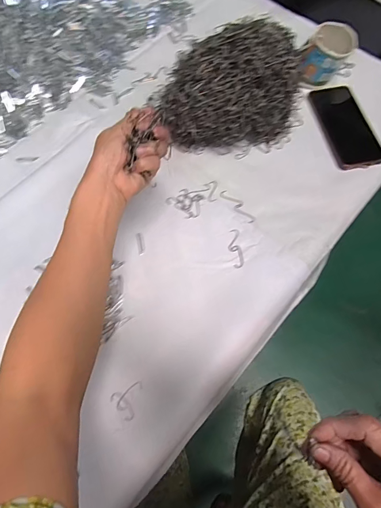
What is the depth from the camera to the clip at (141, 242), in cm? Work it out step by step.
Edge pixels: (138, 232), (142, 255)
Real span parallel to the image plane ≈ 3.2 cm
Apparent span = √((142 − 138)² + (255 − 232)²) = 23 px
Focal length ≈ 340 px
Depth = focal length × real span / apparent span = 340 × 3.2 / 23 = 47.3 cm
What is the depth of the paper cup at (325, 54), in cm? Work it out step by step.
Edge pixels: (350, 26), (303, 83)
Real span parallel to the image plane ≈ 12.7 cm
Apparent span = √((350 − 303)² + (83 − 26)²) = 74 px
Depth = focal length × real span / apparent span = 340 × 12.7 / 74 = 58.4 cm
